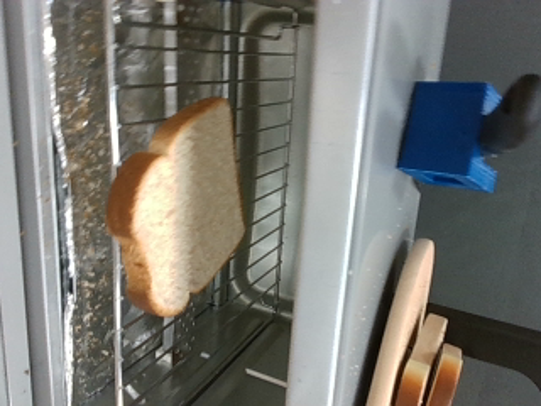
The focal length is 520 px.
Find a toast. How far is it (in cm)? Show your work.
Position in the image: (178, 203)
Endpoints: (164, 123), (185, 308)
Span in pixels = sqrt((185 - 164)**2 + (308 - 123)**2) = 186 px
Real span ~ 10.7 cm
Depth = focal length * real span / span in pixels = 520 * 10.7 / 186 = 29.9 cm
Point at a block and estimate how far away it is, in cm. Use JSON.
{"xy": [448, 132], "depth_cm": 27.5}
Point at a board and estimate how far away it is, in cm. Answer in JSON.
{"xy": [406, 330], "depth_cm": 30.8}
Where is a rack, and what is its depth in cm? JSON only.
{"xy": [271, 153], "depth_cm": 45.7}
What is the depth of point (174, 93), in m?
0.36
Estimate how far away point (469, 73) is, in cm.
50.6
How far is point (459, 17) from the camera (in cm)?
50.0
